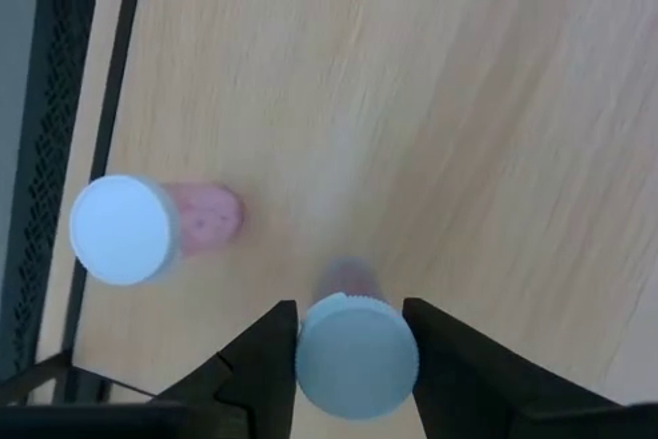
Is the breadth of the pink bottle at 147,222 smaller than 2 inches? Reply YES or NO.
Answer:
YES
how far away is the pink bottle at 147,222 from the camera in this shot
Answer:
~9.8 centimeters
